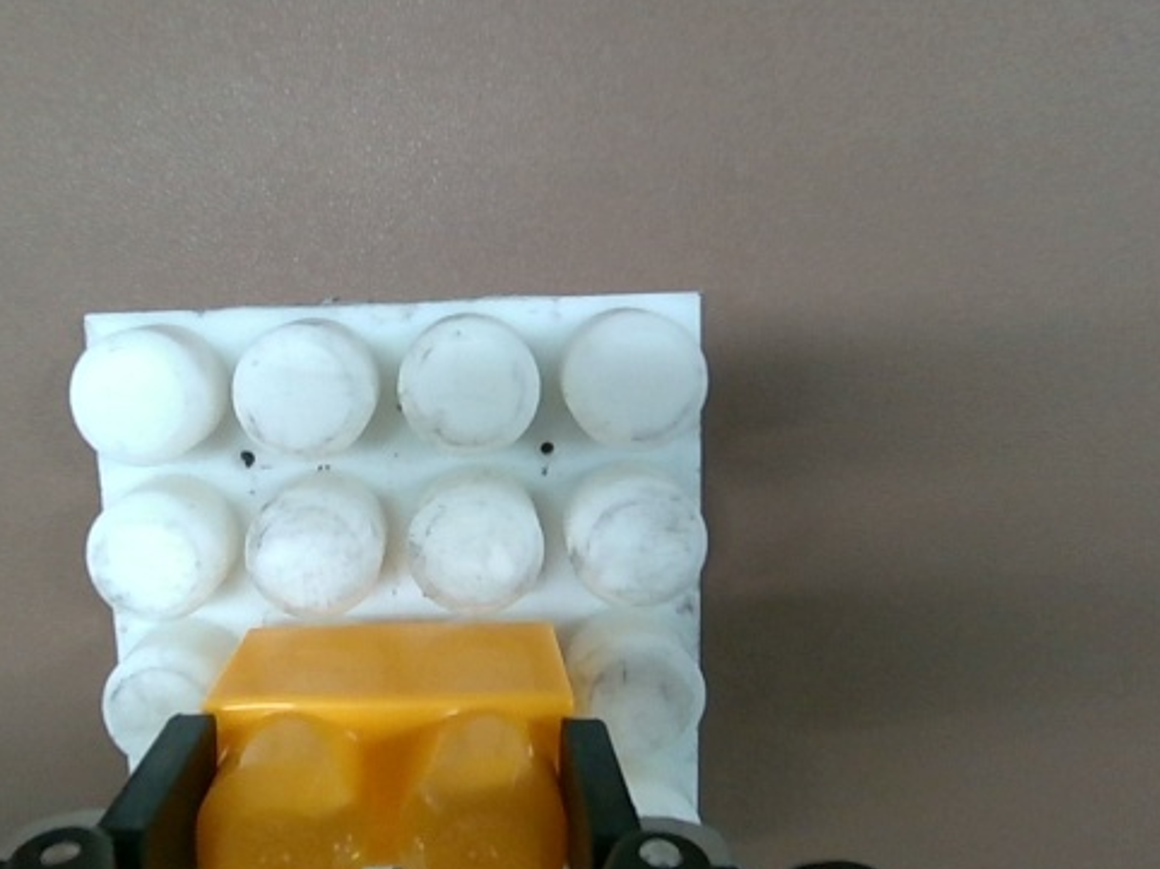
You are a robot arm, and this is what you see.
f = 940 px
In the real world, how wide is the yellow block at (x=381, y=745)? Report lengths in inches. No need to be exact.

About 2 in.

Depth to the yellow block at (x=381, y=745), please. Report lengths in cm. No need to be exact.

About 15 cm.

